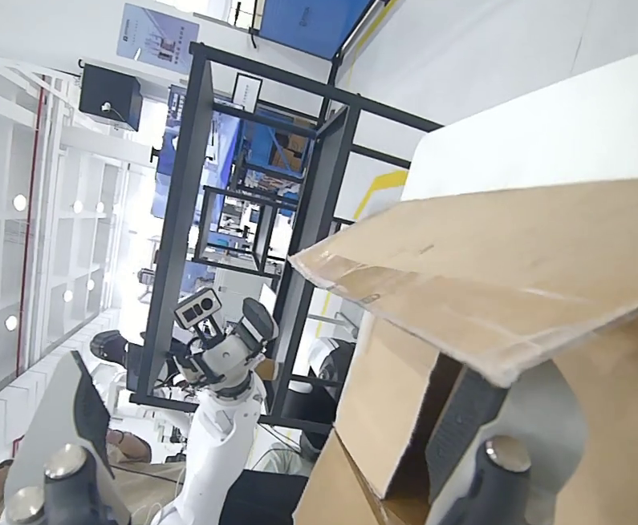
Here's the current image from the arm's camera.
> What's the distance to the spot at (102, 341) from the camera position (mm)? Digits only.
1681
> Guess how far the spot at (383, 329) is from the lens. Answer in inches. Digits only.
13.6
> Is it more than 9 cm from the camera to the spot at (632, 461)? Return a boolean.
true
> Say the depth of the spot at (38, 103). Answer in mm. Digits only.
4382
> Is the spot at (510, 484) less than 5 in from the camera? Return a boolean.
true
